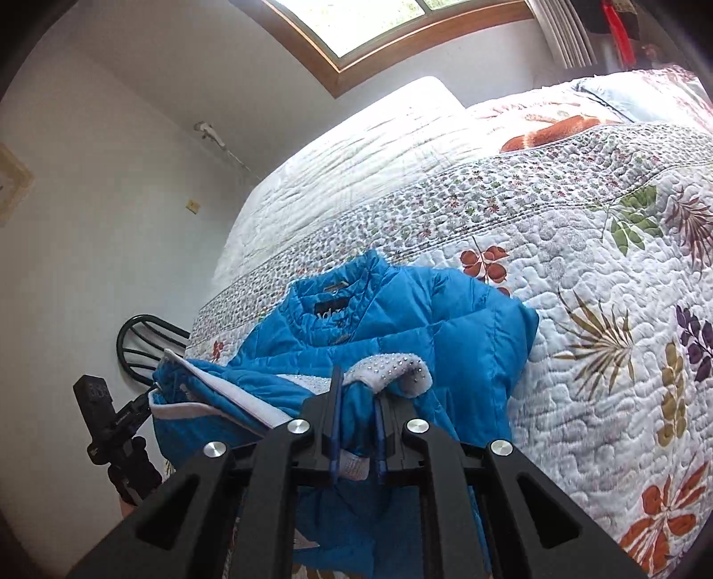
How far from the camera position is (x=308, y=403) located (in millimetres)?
93

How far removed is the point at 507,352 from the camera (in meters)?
0.19

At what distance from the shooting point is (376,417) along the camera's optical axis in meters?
0.09

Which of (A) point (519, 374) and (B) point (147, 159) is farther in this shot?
(B) point (147, 159)

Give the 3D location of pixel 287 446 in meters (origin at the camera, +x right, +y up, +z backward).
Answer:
(-0.019, -0.040, -0.068)

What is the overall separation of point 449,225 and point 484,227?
5.1cm

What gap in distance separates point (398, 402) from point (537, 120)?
1.12 meters

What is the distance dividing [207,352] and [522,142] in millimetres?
842

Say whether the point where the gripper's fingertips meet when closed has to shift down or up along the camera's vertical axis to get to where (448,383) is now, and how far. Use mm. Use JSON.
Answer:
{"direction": "down", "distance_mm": 30}

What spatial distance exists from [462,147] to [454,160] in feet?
0.14

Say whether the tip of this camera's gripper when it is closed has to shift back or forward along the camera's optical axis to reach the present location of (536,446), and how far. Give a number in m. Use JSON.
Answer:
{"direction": "forward", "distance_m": 0.041}

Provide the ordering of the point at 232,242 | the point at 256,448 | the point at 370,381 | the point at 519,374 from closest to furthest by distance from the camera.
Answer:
the point at 256,448 < the point at 370,381 < the point at 519,374 < the point at 232,242

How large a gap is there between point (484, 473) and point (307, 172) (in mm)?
906

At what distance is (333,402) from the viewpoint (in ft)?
0.30

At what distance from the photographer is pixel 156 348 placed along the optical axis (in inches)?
42.92

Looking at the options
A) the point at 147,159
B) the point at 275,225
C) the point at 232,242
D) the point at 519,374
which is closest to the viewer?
the point at 519,374

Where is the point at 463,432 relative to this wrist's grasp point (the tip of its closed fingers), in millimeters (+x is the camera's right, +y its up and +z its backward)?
(84, -65, -58)

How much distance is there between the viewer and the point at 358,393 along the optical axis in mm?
98

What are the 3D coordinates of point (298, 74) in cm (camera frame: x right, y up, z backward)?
(-35.3, 140.3, -120.3)

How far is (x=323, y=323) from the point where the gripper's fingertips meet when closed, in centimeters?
25.7

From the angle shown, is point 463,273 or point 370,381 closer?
point 370,381

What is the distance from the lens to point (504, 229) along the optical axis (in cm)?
28.7

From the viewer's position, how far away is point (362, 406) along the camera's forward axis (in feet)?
0.31

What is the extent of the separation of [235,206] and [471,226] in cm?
187.3

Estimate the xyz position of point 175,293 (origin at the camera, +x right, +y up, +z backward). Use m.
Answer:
(-1.008, 0.058, -1.293)

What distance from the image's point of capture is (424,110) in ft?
1.86

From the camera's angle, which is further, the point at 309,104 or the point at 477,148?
the point at 309,104
